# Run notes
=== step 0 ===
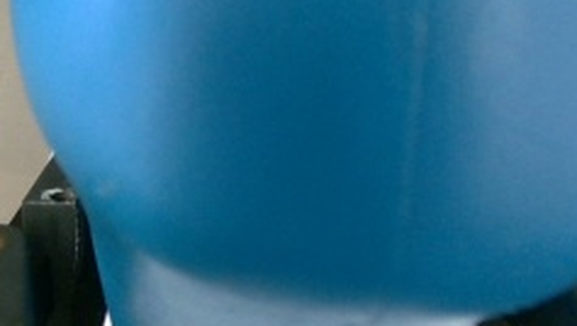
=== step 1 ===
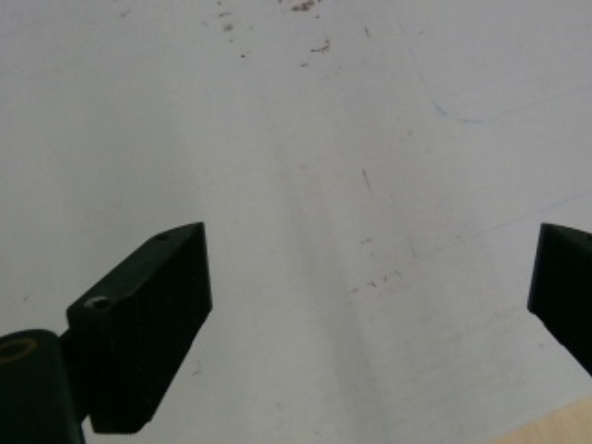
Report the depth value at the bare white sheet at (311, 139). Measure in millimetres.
265 mm.
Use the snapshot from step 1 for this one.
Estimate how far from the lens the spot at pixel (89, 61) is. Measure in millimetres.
271 mm.
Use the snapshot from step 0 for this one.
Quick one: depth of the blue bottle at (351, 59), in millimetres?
46 mm.
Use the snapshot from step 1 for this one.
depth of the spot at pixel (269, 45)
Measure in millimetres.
274 mm.
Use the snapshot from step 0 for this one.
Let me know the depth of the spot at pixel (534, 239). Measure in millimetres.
55 mm.
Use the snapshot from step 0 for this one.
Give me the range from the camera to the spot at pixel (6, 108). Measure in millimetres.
1107 mm.
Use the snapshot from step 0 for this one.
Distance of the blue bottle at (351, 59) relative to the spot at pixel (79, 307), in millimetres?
59 mm.
